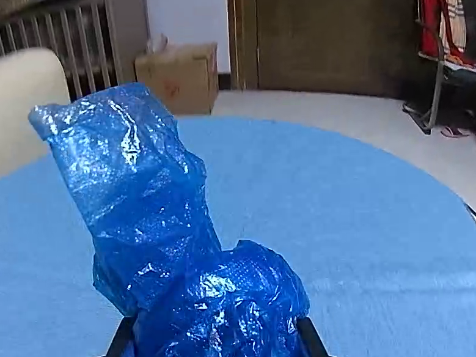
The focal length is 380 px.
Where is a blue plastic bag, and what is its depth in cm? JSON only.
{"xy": [214, 315], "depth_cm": 10.1}
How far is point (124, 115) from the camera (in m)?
0.10
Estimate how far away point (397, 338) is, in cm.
32.3
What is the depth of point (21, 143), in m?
0.83
